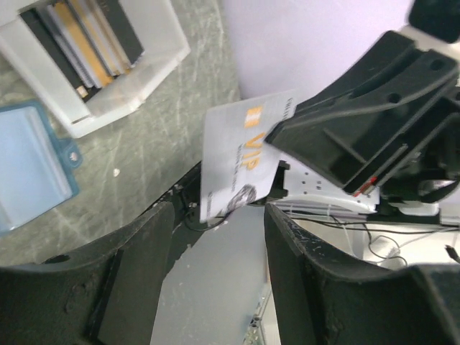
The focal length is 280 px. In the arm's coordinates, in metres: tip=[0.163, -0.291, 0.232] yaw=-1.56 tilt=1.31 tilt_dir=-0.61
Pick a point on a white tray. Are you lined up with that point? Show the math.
White tray: pixel (137, 86)
Spot straight below the gripper: (12, 199)
Error right in the image ≈ 0.087 m
Error up in the image ≈ 0.117 m
Image right, in the arm's axes = (cos(yaw), sin(yaw)) = (cos(-1.56), sin(-1.56)) = (0.011, -1.000)
Image up, in the arm's axes = (-sin(yaw), cos(yaw)) = (1.000, 0.011)
Move = error right × image right + error up × image up = 0.087 × (0.011, -1.000) + 0.117 × (1.000, 0.011) = (0.118, -0.086) m
Target = tip + move = (0.163, -0.291) + (0.118, -0.086) = (0.281, -0.377) m
Length of the move = √(0.118² + (-0.086)²) = 0.146 m
Lined up (within 0.02 m)? 0.146 ≥ 0.02, so no
